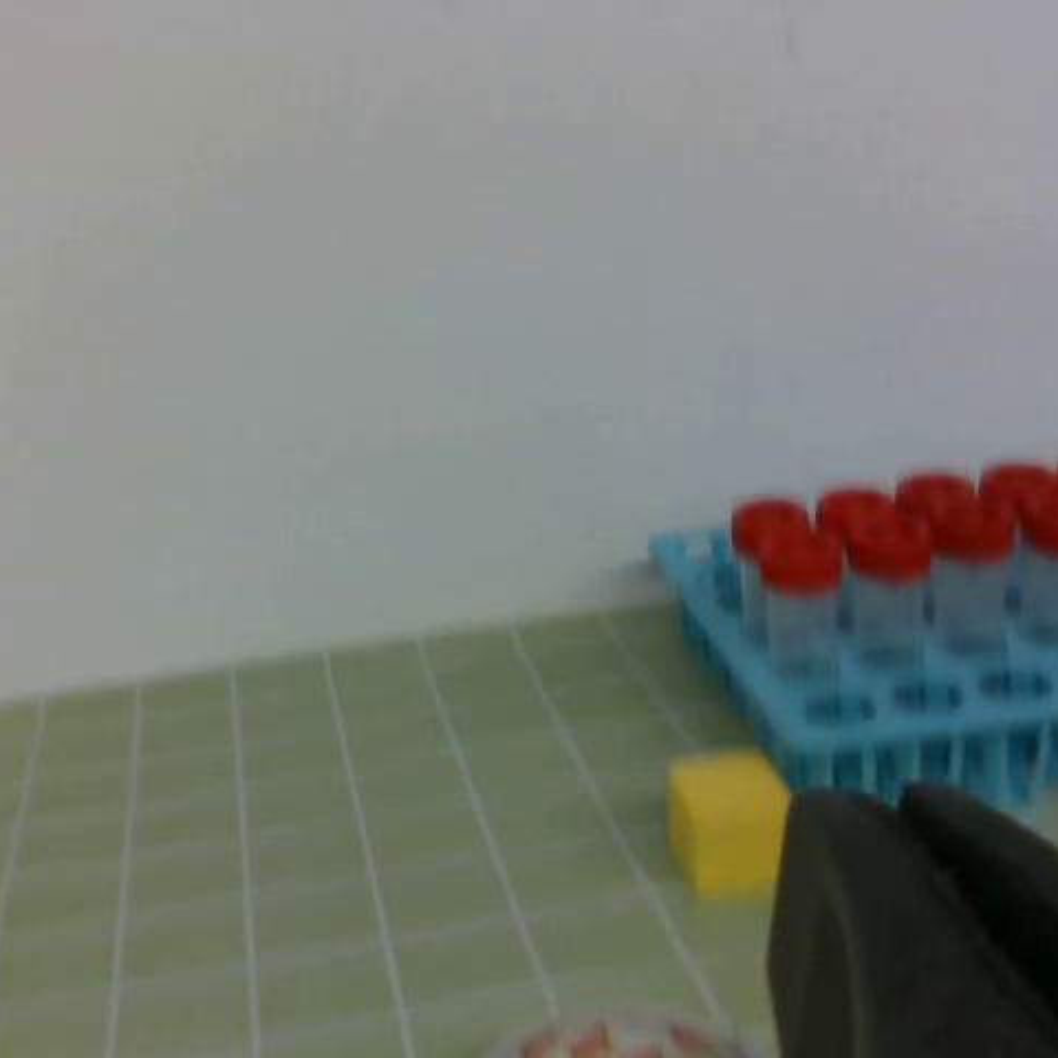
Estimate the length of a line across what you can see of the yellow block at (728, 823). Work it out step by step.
True size ≈ 5.7 cm
Edge pixels: (728, 750), (728, 898)
Apparent size = 898 - 750 = 148 px
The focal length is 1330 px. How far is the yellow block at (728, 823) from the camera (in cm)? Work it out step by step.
Depth = focal length × true size / apparent size = 1330 × 5.7 / 148 = 51.2 cm
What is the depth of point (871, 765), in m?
0.53
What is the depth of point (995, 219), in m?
0.65
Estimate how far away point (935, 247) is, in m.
0.65
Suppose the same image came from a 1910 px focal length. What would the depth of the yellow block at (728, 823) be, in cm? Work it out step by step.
Depth = focal length × true size / apparent size = 1910 × 5.7 / 148 = 73.6 cm
